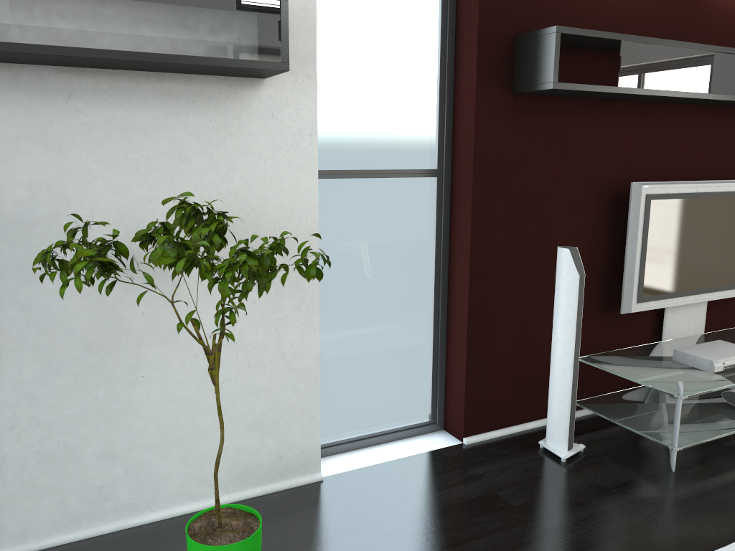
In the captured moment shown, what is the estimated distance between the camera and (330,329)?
3.43 meters

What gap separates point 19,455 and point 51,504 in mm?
266

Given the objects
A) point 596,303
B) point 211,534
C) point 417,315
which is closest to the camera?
point 211,534

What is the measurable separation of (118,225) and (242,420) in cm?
108

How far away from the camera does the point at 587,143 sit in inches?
148

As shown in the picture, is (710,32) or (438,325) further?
(710,32)

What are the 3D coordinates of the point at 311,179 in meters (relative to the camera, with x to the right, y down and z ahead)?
(-0.27, -0.46, 3.00)

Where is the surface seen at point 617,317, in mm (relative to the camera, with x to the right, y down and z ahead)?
(1627, 273, 4140)

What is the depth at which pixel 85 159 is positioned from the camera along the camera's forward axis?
2548 mm

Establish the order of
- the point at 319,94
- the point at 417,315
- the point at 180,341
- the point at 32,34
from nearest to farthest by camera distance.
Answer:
1. the point at 32,34
2. the point at 180,341
3. the point at 319,94
4. the point at 417,315

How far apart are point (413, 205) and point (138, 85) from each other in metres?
1.57

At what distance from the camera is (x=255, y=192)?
2890mm

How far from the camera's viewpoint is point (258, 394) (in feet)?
10.1

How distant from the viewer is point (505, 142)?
3490mm

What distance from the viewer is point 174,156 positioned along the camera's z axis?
8.87 feet

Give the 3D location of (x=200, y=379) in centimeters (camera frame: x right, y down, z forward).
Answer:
(-77, 48, 292)

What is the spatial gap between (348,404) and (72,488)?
1.44 m

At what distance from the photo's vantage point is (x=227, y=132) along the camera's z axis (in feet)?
9.15

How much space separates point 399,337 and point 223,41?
6.20ft

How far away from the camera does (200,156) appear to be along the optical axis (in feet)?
9.03

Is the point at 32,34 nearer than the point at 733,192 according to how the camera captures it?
Yes

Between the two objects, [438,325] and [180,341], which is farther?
[438,325]

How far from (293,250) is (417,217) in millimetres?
855
